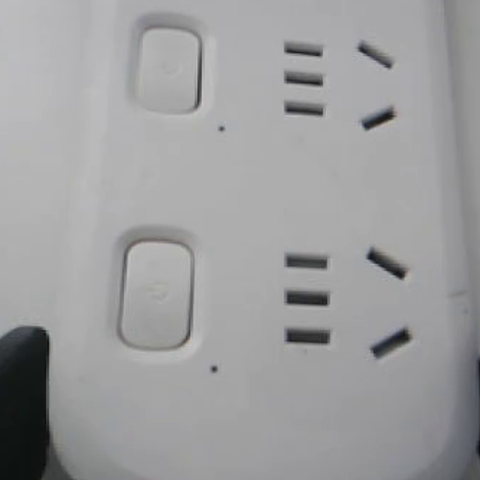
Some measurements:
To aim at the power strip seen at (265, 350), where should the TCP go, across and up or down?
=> left: 0.0 centimeters, then up: 1.1 centimeters
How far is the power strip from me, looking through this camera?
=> about 11.5 centimeters
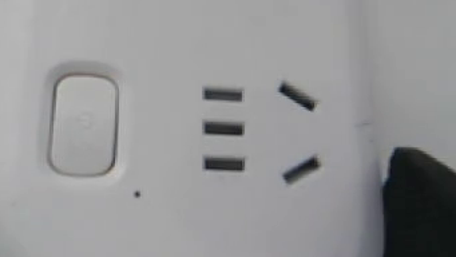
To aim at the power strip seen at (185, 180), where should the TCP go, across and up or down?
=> left: 0.0 centimeters, then up: 1.0 centimeters
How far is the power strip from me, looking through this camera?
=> about 11.5 centimeters
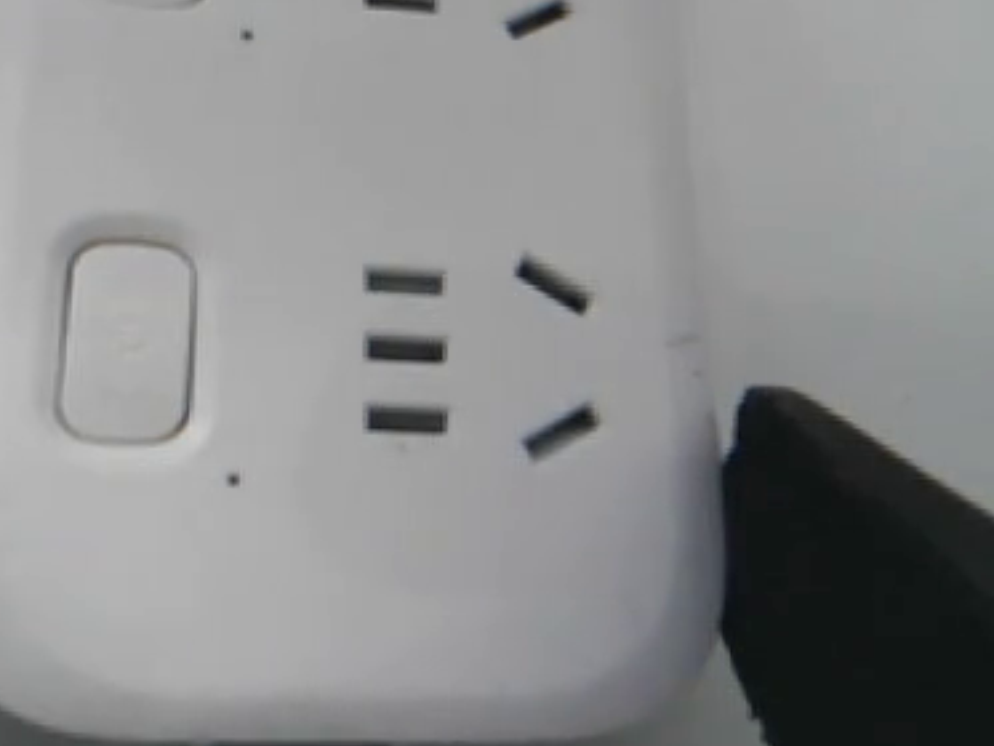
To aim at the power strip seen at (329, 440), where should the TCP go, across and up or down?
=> left: 0.0 centimeters, then up: 1.1 centimeters
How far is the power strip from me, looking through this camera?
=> about 11.5 centimeters
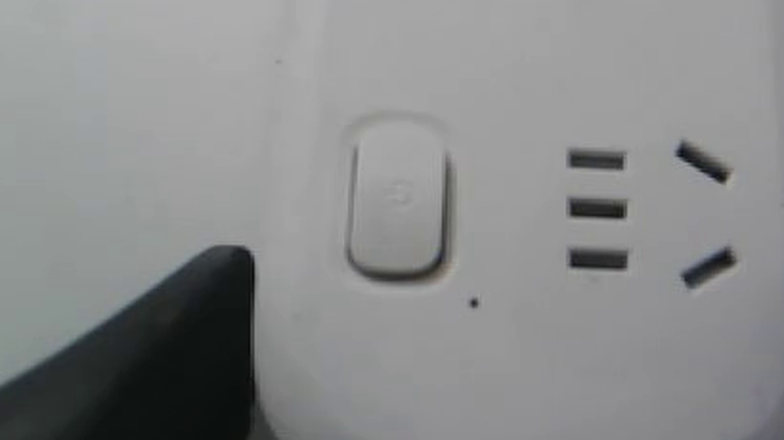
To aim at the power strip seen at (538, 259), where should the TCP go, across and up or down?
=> left: 0.1 centimeters, then up: 1.2 centimeters
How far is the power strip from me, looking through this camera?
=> about 11.6 centimeters
